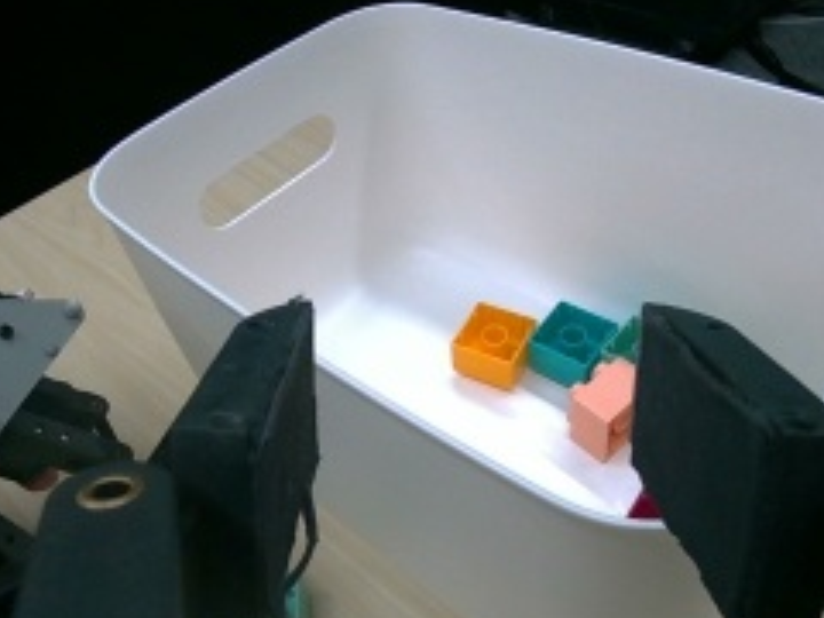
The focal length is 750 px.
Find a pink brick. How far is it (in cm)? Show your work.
Pixel: (605, 406)
Edges: (600, 365), (600, 461)
Size in the image = 461 - 365 = 96 px
Real size ≈ 4.1 cm
Distance from the camera = focal length × real size / size in the image = 750 × 4.1 / 96 = 32.0 cm
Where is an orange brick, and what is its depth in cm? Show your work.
Pixel: (492, 345)
Edges: (479, 384), (504, 309)
Size in the image = √((504 - 479)² + (384 - 309)²) = 79 px
Real size ≈ 3.9 cm
Distance from the camera = focal length × real size / size in the image = 750 × 3.9 / 79 = 37.0 cm
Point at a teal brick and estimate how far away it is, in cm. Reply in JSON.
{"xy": [568, 341], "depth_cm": 35.7}
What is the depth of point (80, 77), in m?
0.999
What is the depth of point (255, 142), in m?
0.337
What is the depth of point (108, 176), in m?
0.283
